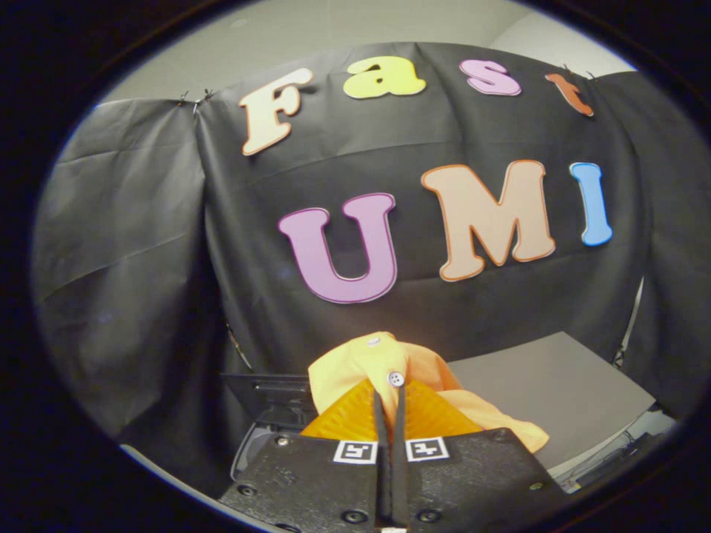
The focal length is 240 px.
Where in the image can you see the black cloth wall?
(135,244)

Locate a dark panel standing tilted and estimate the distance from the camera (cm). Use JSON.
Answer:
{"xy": [268, 396], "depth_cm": 44.6}

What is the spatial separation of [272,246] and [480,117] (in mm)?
678

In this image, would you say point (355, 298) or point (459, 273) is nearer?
point (459, 273)

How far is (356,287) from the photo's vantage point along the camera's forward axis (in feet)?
2.017

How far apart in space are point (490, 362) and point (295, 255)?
2.081 feet

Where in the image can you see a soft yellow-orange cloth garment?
[372, 363]

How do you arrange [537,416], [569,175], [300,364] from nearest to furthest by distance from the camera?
[537,416] < [569,175] < [300,364]

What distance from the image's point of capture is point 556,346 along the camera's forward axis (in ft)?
1.597

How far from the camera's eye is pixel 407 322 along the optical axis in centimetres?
60.5

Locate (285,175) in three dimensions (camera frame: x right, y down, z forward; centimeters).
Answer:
(-19.3, -27.6, 58.6)

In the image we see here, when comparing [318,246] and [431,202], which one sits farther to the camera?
[318,246]

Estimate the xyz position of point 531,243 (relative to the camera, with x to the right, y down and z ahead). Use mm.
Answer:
(428, -70, 483)

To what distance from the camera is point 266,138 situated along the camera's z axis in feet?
1.877

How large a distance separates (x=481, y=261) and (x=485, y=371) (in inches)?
13.45

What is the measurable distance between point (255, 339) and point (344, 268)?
1.230ft

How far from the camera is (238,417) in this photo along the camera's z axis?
552 millimetres

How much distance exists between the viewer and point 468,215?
495mm

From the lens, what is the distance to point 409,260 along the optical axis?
565 mm

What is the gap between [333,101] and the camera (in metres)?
0.518
